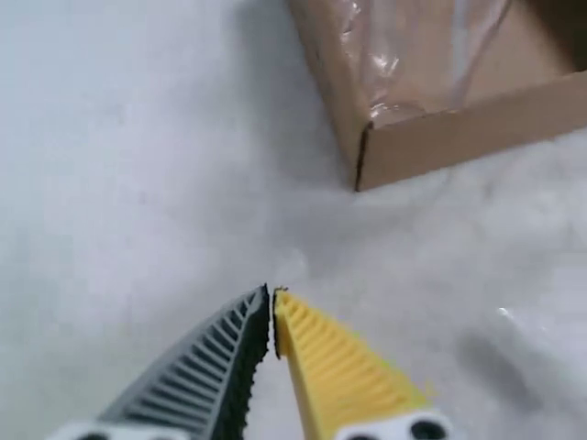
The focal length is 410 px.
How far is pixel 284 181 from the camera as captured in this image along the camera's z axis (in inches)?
8.36

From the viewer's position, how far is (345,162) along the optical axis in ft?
0.682

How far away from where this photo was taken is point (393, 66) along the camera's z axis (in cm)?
22.6

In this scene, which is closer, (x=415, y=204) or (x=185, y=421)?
(x=185, y=421)

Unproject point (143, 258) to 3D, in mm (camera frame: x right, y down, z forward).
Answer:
(-75, 18, 206)

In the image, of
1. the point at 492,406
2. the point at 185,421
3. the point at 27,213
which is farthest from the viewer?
the point at 27,213

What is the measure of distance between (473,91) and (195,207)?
0.156 meters

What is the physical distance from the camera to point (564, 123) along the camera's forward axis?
20.1 centimetres

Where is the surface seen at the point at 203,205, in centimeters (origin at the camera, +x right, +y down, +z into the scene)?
(-4.7, -0.8, 21.3)

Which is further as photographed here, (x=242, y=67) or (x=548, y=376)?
(x=242, y=67)

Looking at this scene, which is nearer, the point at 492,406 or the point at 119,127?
the point at 492,406

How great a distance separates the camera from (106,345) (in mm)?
194

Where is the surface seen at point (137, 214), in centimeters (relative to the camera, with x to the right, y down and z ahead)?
(-8.2, -0.3, 21.6)

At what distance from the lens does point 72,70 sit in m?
0.263

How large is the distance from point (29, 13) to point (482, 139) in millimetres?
311

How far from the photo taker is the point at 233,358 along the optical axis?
0.322 feet

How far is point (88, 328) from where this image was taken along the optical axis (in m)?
0.197

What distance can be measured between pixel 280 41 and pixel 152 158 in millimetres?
103

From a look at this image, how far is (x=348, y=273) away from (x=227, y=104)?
4.71 inches

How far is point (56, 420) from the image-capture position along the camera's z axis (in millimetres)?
185

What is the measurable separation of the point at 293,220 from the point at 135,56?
0.153 m

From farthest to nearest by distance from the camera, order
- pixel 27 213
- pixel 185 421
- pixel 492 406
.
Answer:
pixel 27 213 → pixel 492 406 → pixel 185 421

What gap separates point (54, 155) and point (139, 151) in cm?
5.1
